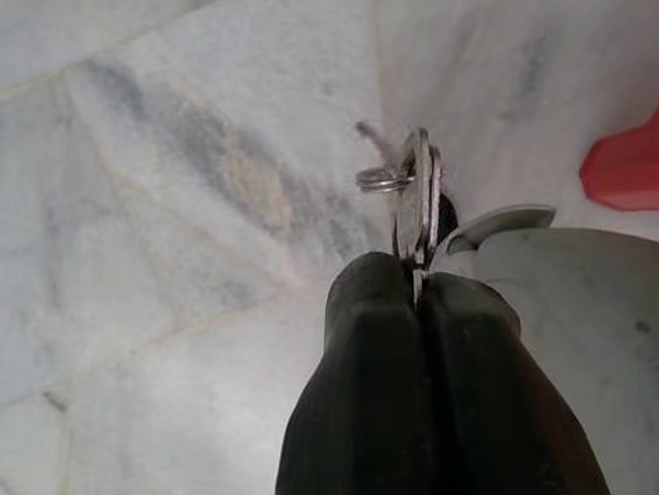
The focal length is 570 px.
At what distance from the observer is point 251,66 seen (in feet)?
2.030

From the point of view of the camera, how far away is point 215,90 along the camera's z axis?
0.627 m

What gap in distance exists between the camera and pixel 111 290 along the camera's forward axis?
66.6 cm

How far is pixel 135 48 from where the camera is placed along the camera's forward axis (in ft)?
2.071

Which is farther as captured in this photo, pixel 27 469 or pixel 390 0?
pixel 27 469

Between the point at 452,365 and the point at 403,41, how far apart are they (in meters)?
0.585

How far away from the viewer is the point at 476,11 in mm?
586

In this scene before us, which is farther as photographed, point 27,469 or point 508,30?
point 27,469

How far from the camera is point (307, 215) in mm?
630

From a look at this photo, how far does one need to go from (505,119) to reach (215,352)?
0.413 meters

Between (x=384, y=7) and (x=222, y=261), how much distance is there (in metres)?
0.325

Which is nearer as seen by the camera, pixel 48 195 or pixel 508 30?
pixel 508 30

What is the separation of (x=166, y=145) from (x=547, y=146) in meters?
0.414

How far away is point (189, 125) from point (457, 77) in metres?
0.294

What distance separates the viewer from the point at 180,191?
0.644 metres

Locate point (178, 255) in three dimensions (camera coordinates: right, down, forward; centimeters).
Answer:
(-16.8, 1.0, 65.2)

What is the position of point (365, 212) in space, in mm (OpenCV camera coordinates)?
(40, -38, 623)

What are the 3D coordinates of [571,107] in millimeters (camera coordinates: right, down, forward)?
(257, -149, 587)

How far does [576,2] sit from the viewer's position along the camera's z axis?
0.574 metres

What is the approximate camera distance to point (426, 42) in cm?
59.5

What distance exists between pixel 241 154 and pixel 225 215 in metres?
0.069
